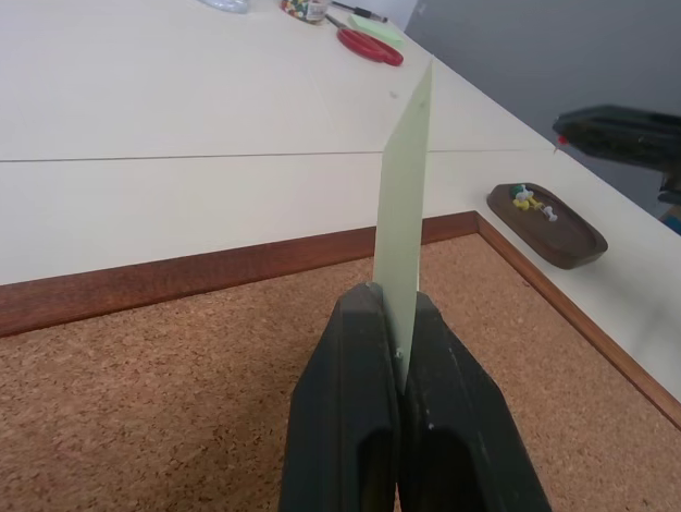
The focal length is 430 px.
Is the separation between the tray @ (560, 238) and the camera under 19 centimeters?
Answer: No
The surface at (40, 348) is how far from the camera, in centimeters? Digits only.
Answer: 12.0
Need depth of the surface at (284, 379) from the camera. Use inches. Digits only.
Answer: 5.6
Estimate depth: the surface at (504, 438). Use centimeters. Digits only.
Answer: 5.9
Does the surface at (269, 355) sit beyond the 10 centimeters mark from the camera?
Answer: Yes
